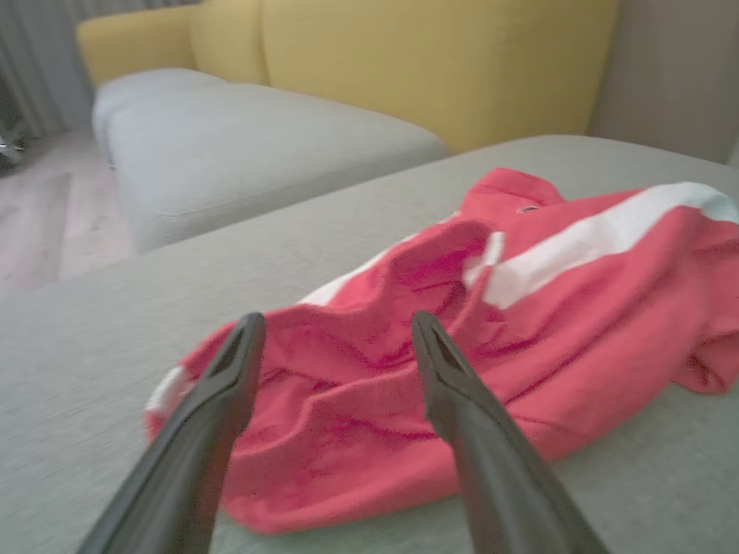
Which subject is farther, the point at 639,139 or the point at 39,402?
the point at 639,139

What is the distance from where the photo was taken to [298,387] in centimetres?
17.3

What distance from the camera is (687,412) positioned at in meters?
0.180

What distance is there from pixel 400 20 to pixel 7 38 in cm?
315.3

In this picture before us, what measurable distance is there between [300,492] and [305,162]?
535 mm

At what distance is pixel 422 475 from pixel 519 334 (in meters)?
0.083

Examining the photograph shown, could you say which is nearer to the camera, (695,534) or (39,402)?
(695,534)

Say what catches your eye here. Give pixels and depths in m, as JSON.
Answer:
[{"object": "garment", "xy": [536, 307], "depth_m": 0.193}]

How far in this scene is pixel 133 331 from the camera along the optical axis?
0.226 metres

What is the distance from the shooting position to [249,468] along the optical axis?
0.138m

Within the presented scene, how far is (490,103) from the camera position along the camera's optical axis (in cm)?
69.9

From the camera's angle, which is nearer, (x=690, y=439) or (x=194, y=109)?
(x=690, y=439)

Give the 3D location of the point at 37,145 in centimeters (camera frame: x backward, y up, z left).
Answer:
(-231.6, 89.0, 222.4)

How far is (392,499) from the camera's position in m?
0.133

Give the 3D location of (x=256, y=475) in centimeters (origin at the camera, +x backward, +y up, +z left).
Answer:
(-14.0, -7.8, 4.4)

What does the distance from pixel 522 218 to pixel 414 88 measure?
0.665m

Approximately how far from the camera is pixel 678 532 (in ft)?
0.460

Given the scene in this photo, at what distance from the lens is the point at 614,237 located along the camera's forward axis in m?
0.226
